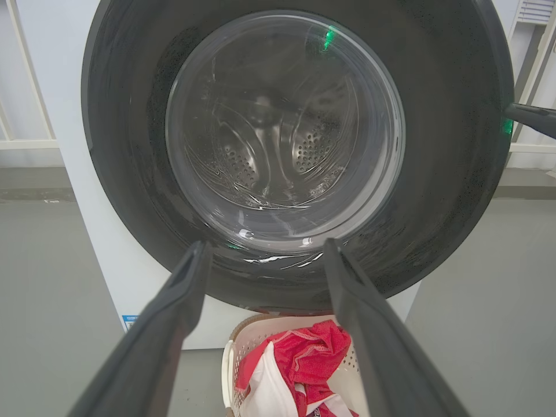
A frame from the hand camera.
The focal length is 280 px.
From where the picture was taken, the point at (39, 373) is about 20.1 inches away.
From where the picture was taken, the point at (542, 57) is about 49.3 inches away.
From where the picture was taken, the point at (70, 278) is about 29.1 inches away.
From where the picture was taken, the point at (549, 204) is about 60.6 inches away.
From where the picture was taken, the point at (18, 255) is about 30.7 inches away.
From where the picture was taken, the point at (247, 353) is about 19.9 inches away.
